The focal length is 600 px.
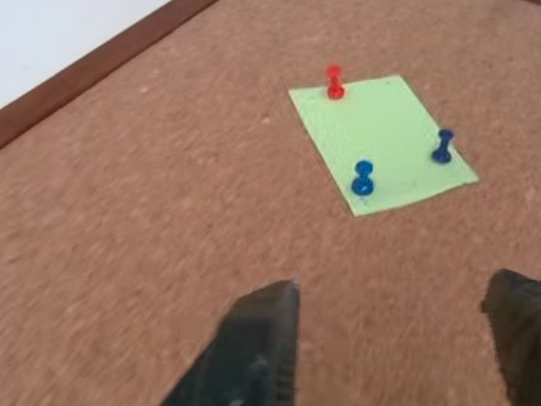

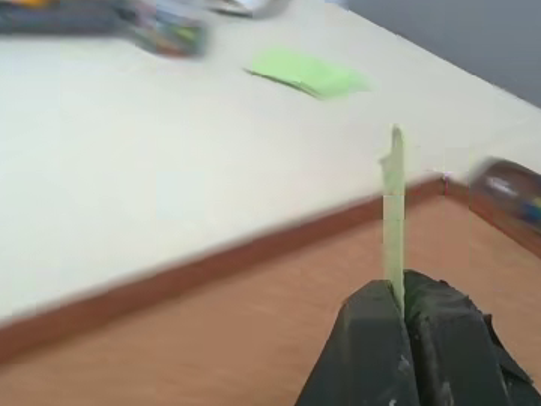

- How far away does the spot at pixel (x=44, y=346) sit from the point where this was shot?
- 21.1 centimeters from the camera.
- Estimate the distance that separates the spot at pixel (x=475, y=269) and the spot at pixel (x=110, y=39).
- Somewhere around 35.1 centimeters.
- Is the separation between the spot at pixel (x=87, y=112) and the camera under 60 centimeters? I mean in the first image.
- yes
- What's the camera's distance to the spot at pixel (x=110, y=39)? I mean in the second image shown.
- About 50.4 centimeters from the camera.
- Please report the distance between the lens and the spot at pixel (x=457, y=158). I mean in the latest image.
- 45.9 centimeters.
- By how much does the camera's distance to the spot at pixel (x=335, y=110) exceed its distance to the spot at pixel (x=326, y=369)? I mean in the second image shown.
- 41.6 centimeters more distance.
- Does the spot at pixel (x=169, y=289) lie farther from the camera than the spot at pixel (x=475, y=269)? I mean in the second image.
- no
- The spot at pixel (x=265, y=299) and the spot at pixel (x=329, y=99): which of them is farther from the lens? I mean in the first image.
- The farther one is the spot at pixel (x=329, y=99).
